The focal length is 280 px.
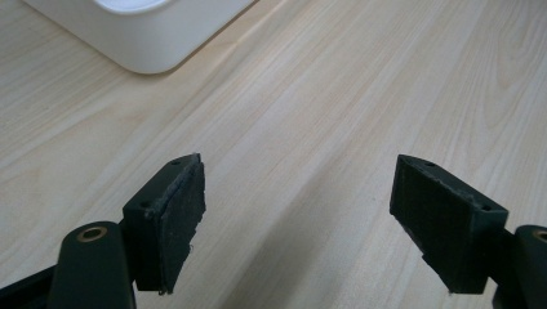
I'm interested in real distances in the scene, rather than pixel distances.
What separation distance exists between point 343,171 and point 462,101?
0.356ft

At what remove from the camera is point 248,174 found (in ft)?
0.492

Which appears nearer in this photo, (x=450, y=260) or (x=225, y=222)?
(x=450, y=260)

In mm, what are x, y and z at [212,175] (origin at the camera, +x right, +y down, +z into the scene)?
(-32, 11, 147)

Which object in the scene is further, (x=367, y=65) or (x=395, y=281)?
(x=367, y=65)

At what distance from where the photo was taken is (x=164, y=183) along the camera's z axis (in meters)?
0.071

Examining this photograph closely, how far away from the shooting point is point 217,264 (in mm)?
129

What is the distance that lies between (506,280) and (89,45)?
0.225 meters

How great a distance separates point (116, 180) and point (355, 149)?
0.427 ft

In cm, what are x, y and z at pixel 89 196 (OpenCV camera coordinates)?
(-8.9, 2.0, 13.5)

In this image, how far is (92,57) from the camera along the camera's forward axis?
0.171 meters

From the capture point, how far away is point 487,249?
0.068 meters

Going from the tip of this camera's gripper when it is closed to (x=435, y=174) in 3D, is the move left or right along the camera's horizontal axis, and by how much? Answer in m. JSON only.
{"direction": "right", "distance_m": 0.037}

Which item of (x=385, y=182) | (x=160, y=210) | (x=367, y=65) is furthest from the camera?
(x=367, y=65)

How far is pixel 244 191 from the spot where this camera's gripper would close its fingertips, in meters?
0.042

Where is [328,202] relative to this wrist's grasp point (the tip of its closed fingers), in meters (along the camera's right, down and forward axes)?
(0.019, 0.018, 0.035)

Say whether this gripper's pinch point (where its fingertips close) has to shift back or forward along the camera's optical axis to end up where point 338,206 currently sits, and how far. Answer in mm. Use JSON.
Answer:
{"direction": "forward", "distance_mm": 35}

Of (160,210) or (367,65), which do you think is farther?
(367,65)

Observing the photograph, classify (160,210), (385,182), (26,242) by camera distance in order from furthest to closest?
(385,182) > (26,242) > (160,210)

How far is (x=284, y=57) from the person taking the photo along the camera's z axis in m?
0.190

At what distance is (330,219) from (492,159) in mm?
115

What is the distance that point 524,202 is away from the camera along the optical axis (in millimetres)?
163

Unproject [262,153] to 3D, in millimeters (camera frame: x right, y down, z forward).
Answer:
(-6, -1, 156)

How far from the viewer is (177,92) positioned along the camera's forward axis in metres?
0.168

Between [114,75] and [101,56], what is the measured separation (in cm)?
1.8

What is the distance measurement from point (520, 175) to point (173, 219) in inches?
8.05

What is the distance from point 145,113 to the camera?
15.8cm
